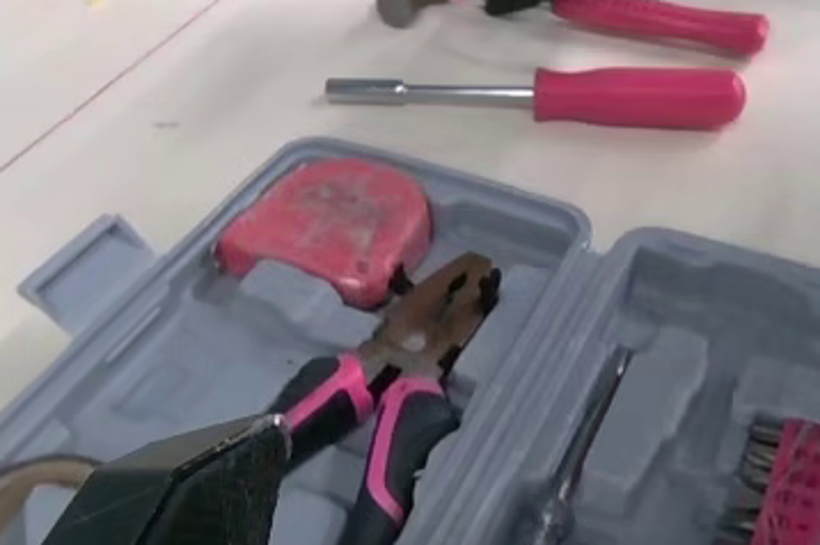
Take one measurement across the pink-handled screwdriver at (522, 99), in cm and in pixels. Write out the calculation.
Actual size ≈ 17.4 cm
Endpoints: (328, 99), (745, 99)
Size in pixels = 745 - 328 = 417 px
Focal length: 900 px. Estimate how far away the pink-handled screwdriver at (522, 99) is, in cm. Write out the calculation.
Depth = focal length * actual size / size in pixels = 900 * 17.4 / 417 = 37.6 cm
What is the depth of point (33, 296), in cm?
25.6
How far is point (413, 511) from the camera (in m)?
0.226
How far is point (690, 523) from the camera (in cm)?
23.2
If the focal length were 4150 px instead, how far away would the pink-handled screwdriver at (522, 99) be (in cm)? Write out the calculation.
Depth = focal length * actual size / size in pixels = 4150 * 17.4 / 417 = 173.2 cm
